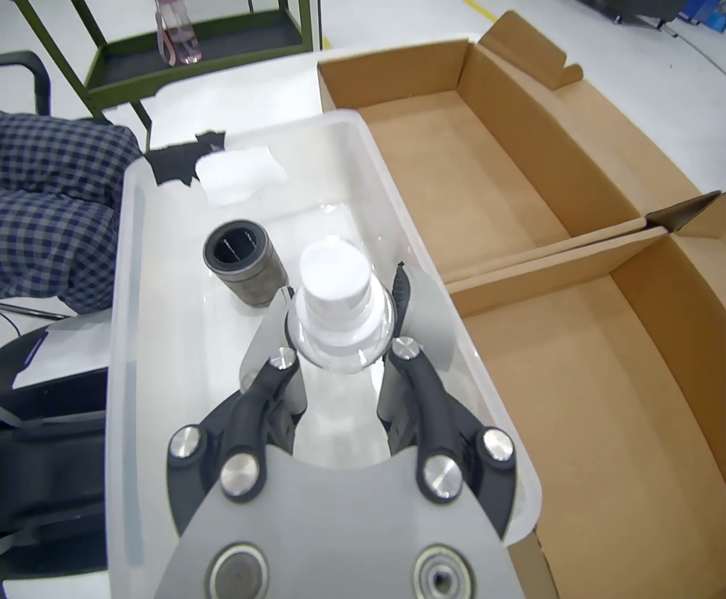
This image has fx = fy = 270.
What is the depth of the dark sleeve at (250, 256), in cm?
20.7
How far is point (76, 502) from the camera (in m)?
0.418
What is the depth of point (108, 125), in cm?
56.8
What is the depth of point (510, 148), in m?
0.327
